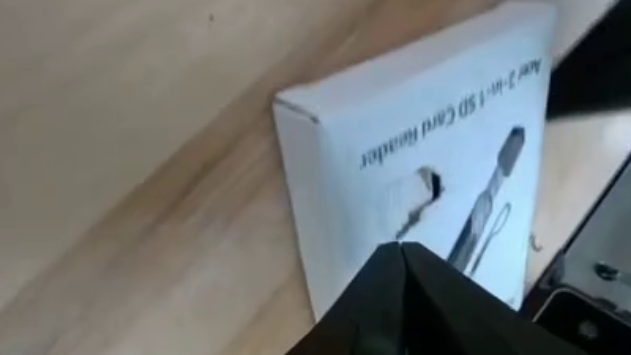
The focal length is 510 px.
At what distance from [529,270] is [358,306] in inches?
6.82

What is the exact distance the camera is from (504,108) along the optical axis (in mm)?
135

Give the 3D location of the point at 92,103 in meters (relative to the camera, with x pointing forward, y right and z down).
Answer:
(0.079, -0.034, -0.011)

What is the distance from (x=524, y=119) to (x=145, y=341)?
0.114 m

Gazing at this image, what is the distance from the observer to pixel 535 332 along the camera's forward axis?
0.065 meters

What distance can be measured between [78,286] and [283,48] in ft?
0.181

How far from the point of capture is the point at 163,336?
104mm

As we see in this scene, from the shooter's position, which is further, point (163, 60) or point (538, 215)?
point (538, 215)

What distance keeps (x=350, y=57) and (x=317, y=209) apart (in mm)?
33

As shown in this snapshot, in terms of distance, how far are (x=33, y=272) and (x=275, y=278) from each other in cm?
5.1

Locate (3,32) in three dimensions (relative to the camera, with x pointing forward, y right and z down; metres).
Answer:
(0.069, -0.041, -0.019)

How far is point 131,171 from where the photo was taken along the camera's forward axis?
0.285 feet

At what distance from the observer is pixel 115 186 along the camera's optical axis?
0.086 m

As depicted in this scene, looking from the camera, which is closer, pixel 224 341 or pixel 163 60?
pixel 163 60

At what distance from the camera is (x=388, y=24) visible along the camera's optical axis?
4.45 inches

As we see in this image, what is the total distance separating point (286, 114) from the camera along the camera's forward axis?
100 mm

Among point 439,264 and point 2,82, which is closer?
point 2,82

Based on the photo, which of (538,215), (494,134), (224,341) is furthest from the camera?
(538,215)

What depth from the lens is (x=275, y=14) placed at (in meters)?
0.094

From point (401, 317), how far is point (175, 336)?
53mm

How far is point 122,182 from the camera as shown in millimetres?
87

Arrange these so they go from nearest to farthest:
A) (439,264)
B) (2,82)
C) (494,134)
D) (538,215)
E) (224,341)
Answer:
(2,82)
(439,264)
(224,341)
(494,134)
(538,215)

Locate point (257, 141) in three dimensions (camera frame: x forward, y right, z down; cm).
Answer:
(10.2, -1.1, -0.7)
